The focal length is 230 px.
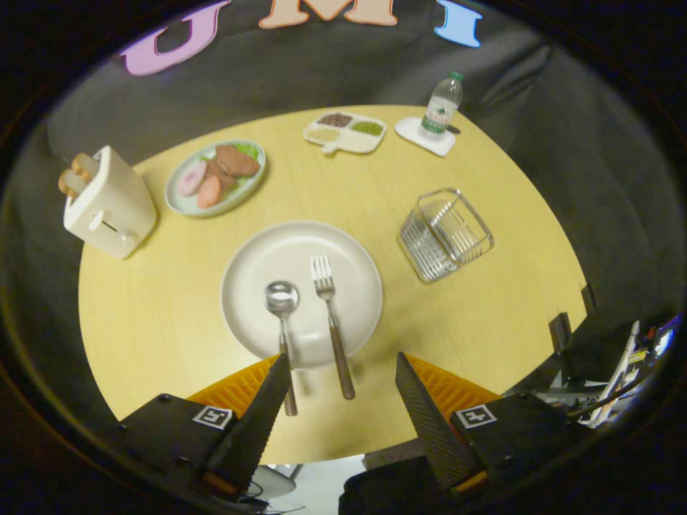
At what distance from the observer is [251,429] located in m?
0.06

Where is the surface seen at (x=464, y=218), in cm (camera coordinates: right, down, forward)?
(22.0, -8.4, 38.3)

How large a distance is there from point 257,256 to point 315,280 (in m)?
0.09

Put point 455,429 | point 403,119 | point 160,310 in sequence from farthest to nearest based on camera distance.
point 403,119, point 160,310, point 455,429

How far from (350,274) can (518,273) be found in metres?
0.31

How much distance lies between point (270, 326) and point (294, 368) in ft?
0.24

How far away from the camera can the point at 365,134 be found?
17.85 inches

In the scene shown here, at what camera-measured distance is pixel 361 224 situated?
363 millimetres

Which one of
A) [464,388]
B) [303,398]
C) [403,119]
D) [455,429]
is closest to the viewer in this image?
[455,429]

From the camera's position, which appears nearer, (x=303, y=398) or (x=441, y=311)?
(x=303, y=398)

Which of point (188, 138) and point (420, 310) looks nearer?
point (420, 310)

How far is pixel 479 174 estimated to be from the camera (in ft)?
1.45

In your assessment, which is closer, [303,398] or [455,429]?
[455,429]

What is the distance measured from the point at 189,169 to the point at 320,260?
1.195 feet

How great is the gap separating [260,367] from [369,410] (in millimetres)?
212

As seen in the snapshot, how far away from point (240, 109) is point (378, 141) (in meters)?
0.43

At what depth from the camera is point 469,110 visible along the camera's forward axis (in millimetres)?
616

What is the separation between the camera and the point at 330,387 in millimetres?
257

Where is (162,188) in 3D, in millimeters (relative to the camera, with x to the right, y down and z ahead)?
(-404, -183, 387)

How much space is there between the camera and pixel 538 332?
0.29 m

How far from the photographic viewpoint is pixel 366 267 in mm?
313

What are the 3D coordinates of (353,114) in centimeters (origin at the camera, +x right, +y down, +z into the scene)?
(2.2, -41.8, 49.2)

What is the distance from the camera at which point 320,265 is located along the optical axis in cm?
32.4
